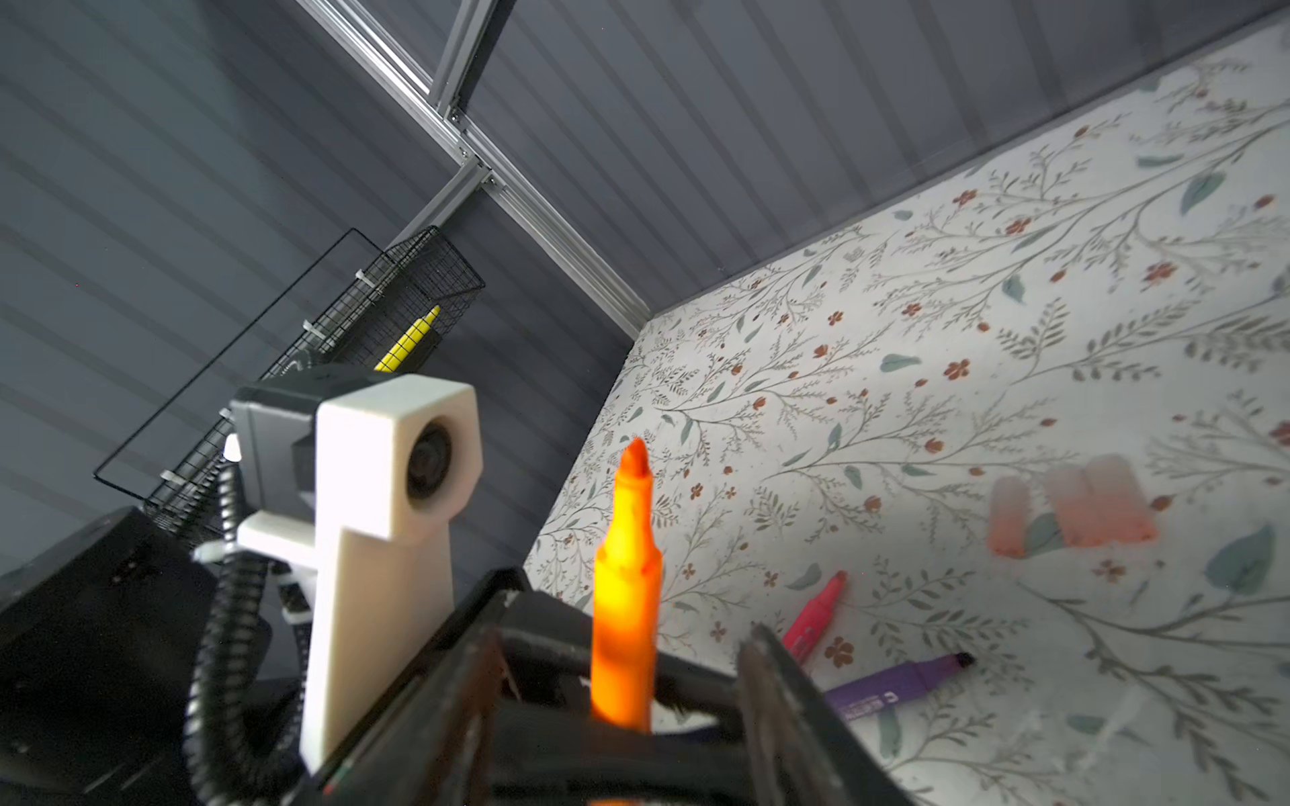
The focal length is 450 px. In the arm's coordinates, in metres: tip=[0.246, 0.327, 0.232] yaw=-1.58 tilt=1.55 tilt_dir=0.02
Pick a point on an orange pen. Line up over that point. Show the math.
Orange pen: pixel (629, 558)
Where the gripper would land: (628, 659)
Error right in the picture ~ 0.014 m
Error up in the picture ~ 0.007 m
Picture right, in the arm's axes = (cos(yaw), sin(yaw)) = (cos(-1.58), sin(-1.58)) = (-0.009, -1.000)
Picture up, in the arm's axes = (-sin(yaw), cos(yaw)) = (1.000, -0.009)
Move = error right * picture right + error up * picture up = 0.014 * (-0.009, -1.000) + 0.007 * (1.000, -0.009) = (0.007, -0.014) m
Target = tip + move = (0.246, 0.327) + (0.007, -0.014) = (0.253, 0.313) m
Length of the move = sqrt(0.007**2 + (-0.014)**2) = 0.016 m
Lined up before the move (within 0.02 m)? 0.016 < 0.02, so yes
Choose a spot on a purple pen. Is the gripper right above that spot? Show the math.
Purple pen: pixel (907, 681)
Where the gripper would land: (628, 659)
Error right in the picture ~ 0.010 m
Error up in the picture ~ 0.075 m (measured in the arm's xy plane; from this camera angle, the point appears below the landing spot)
Picture right, in the arm's axes = (cos(yaw), sin(yaw)) = (cos(-1.58), sin(-1.58)) = (-0.009, -1.000)
Picture up, in the arm's axes = (-sin(yaw), cos(yaw)) = (1.000, -0.009)
Move = error right * picture right + error up * picture up = 0.010 * (-0.009, -1.000) + 0.075 * (1.000, -0.009) = (0.075, -0.011) m
Target = tip + move = (0.246, 0.327) + (0.075, -0.011) = (0.321, 0.316) m
Length of the move = sqrt(0.075**2 + (-0.011)**2) = 0.076 m
Lined up (within 0.02 m)? 0.076 >= 0.02, so no
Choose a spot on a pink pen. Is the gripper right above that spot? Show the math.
Pink pen: pixel (808, 628)
Where the gripper would land: (628, 659)
Error right in the picture ~ -0.028 m (measured in the arm's xy plane; from this camera angle, the point appears right of the landing spot)
Error up in the picture ~ 0.122 m
Picture right, in the arm's axes = (cos(yaw), sin(yaw)) = (cos(-1.58), sin(-1.58)) = (-0.009, -1.000)
Picture up, in the arm's axes = (-sin(yaw), cos(yaw)) = (1.000, -0.009)
Move = error right * picture right + error up * picture up = -0.028 * (-0.009, -1.000) + 0.122 * (1.000, -0.009) = (0.122, 0.027) m
Target = tip + move = (0.246, 0.327) + (0.122, 0.027) = (0.368, 0.354) m
Length of the move = sqrt(0.122**2 + 0.027**2) = 0.125 m
Lined up (within 0.02 m)? 0.125 >= 0.02, so no
